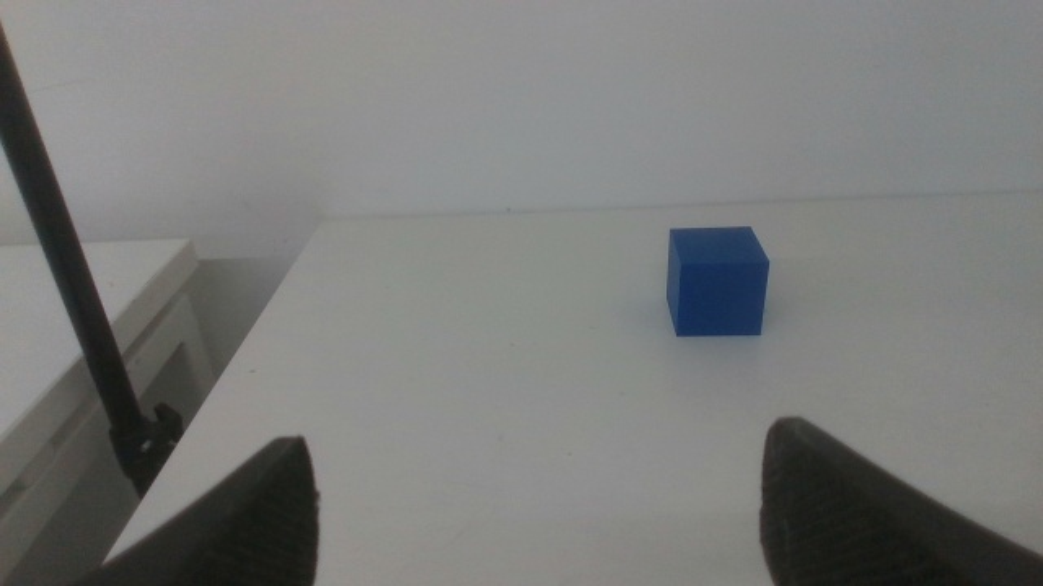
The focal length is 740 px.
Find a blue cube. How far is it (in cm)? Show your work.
Pixel: (716, 280)
Endpoints: (718, 228), (718, 336)
Size in pixels = 336 − 228 = 108 px
Real size ≈ 6.9 cm
Distance = focal length × real size / size in pixels = 740 × 6.9 / 108 = 47.3 cm
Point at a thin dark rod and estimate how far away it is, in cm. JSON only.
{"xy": [74, 279], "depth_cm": 41.9}
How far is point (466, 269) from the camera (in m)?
0.56
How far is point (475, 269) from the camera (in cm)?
56.4
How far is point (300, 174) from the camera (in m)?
0.64
